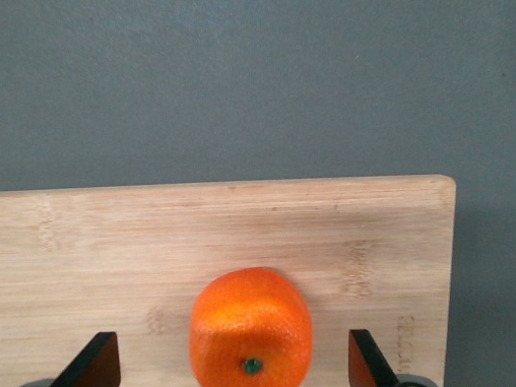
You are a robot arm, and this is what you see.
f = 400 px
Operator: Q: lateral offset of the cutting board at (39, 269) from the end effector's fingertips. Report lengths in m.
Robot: Around 0.124 m left.
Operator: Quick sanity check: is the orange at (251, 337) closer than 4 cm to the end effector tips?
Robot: yes
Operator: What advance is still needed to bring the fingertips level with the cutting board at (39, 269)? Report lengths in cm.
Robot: Roughly 7.5 cm ahead of the tips.
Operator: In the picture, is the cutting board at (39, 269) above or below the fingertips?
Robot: In the picture, the cutting board at (39, 269) is above the fingertips.
